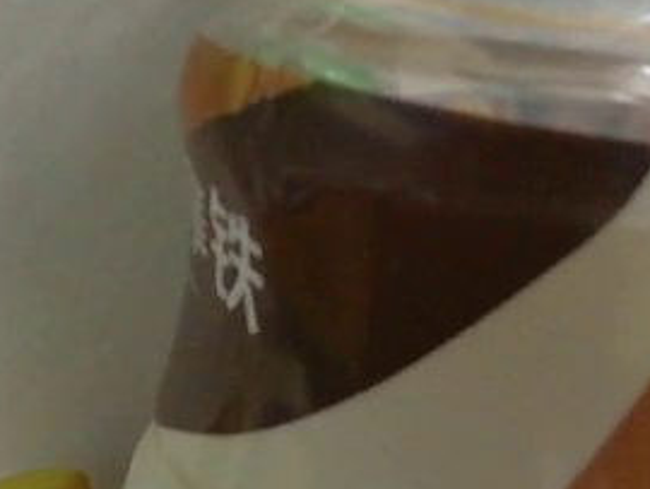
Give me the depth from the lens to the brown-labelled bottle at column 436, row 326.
6.0 cm
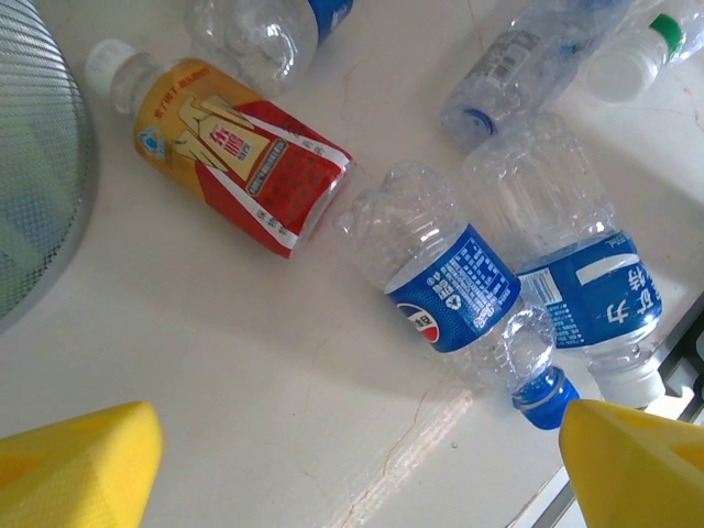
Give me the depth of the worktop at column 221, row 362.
22.2 cm
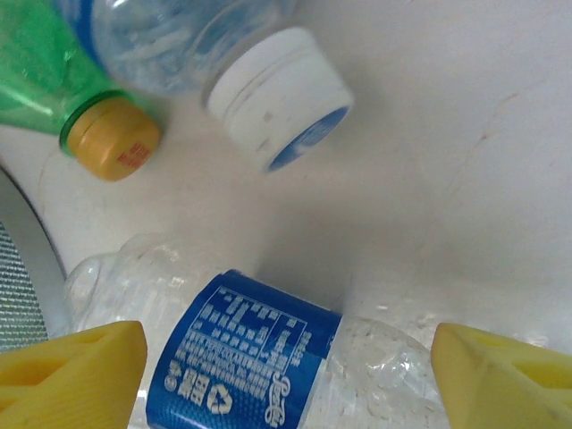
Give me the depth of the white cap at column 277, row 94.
7.8 cm
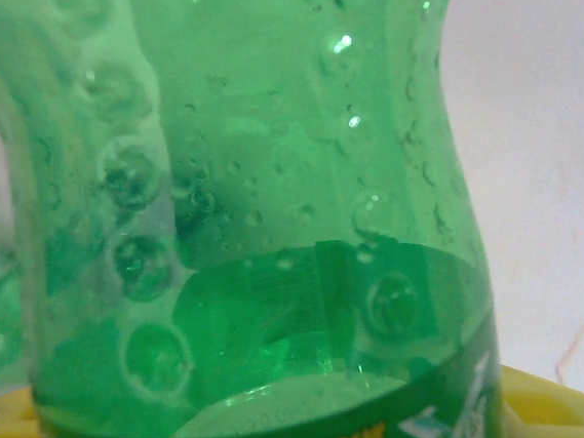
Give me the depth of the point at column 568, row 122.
17.8 cm
